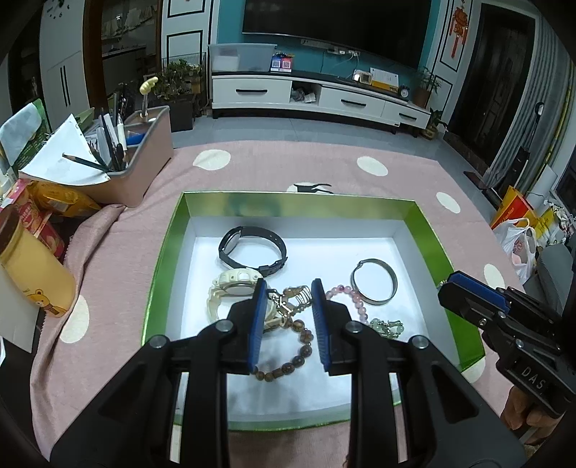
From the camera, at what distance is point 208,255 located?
243mm

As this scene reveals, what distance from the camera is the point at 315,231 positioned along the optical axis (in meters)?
0.268

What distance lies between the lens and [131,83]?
0.817 ft

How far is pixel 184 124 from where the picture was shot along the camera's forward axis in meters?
1.362

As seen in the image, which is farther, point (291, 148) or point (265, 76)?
point (265, 76)

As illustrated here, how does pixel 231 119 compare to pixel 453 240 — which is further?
pixel 231 119

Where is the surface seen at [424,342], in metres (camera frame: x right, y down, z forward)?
(0.050, 0.042, 0.062)

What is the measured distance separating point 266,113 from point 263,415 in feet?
6.055

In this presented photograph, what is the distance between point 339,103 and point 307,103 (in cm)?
26.5

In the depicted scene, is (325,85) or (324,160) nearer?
(324,160)

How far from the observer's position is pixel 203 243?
25.1cm

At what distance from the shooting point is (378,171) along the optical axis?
42.2 cm

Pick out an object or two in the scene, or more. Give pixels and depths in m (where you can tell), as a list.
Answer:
- pink dotted cloth (288,169): 0.379 m
- silver bangle (374,286)
- green box (299,203): 0.232 m
- plastic bag (518,248)
- yellow bottle (32,266)
- gold stretch bracelet (297,297)

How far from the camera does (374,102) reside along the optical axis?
1568 mm

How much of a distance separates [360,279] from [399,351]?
184mm

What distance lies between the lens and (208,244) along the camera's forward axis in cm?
25.1

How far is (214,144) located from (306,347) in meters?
0.393

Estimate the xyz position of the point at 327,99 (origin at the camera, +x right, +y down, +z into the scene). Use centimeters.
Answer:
(32.0, -103.0, 153.7)
